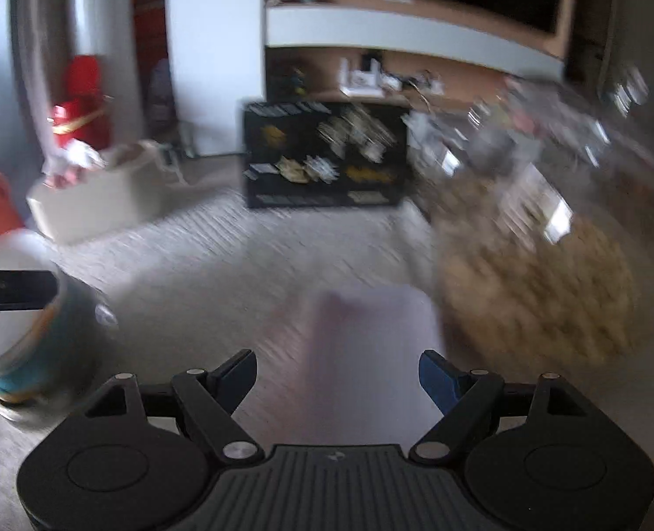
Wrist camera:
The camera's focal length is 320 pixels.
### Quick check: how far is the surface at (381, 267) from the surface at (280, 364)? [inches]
6.6 inches.

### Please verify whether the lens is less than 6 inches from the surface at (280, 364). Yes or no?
No.

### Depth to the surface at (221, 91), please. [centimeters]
136.1 centimeters.

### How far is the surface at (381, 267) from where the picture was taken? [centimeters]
38.4 centimeters.

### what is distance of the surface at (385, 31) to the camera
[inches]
49.3 inches.

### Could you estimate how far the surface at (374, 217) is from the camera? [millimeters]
461 millimeters.

